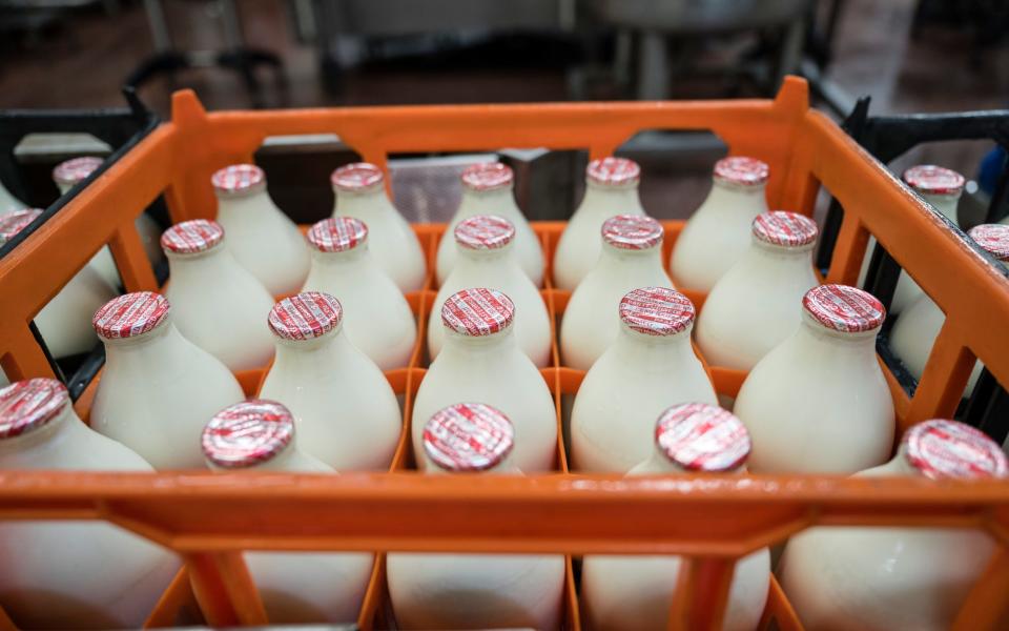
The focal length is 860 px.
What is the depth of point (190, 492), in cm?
31.3
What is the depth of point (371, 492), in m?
0.313
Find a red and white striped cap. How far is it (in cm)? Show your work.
Location: (468, 438)
Endpoints: (424, 441), (514, 434)
Apparent size = √((514 - 424)² + (441 - 434)²) = 90 px
Real size ≈ 3.9 cm
Depth = focal length · real size / apparent size = 860 · 3.9 / 90 = 37.3 cm
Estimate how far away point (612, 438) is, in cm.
45.3
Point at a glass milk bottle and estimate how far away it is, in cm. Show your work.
Location: (286, 570)
Endpoints: (238, 404), (332, 623)
Apparent size = √((332 - 238)² + (623 - 404)²) = 238 px
Real size ≈ 10.6 cm
Depth = focal length · real size / apparent size = 860 · 10.6 / 238 = 38.3 cm
